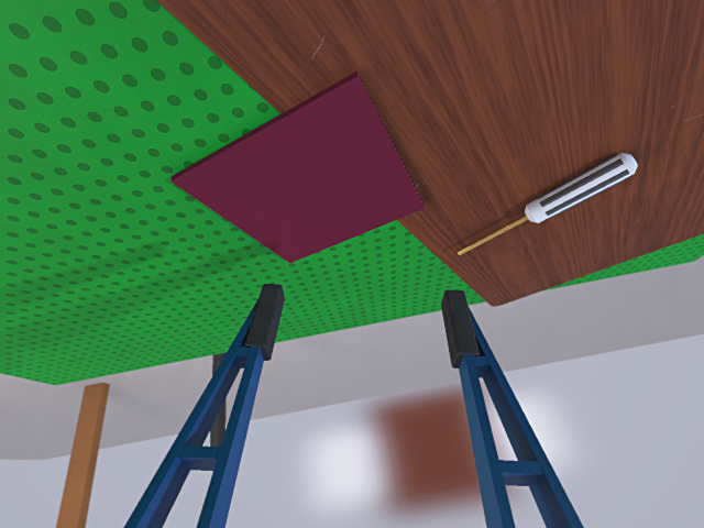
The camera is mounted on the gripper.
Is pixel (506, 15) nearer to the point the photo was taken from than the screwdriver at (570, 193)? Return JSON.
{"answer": true}

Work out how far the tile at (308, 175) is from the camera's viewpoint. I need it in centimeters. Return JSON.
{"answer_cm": 16.8}

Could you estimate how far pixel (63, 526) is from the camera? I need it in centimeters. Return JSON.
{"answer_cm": 190.9}

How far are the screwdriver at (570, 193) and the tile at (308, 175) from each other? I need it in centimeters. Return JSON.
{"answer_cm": 14.9}

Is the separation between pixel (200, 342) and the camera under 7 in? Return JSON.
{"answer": false}

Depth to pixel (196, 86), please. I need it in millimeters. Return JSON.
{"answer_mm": 127}

